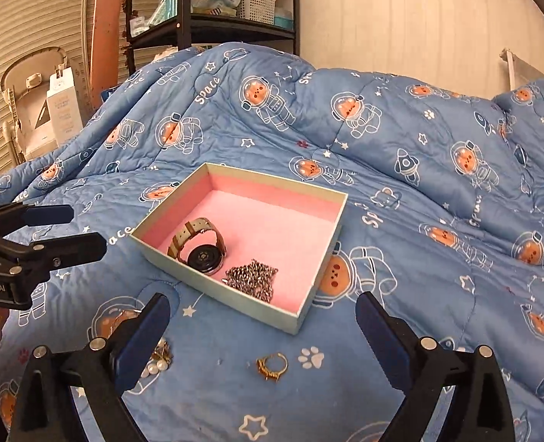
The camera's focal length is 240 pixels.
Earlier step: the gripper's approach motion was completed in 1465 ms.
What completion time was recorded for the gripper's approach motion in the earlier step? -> The recorded completion time was 1465 ms.
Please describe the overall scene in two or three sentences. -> An open box with a pink interior rests on blue bedding printed with cartoon bears and stars, and it holds a wristwatch and a dark piece of jewellery. A gold-coloured ring and a piece with pale beads lie on the bedding outside the box. Black gripper parts appear at the edges of the view, and a black shelf stands in the background.
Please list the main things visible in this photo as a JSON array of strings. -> ["open box with pink interior", "wristwatch", "dark beaded jewellery", "gold-coloured ring", "jewellery with pale beads", "blue patterned bedding", "black gripper fingers", "black shelf", "white box"]
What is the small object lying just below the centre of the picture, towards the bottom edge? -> A gold-coloured ring.
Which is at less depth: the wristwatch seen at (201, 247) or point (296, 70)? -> I'd say the wristwatch seen at (201, 247).
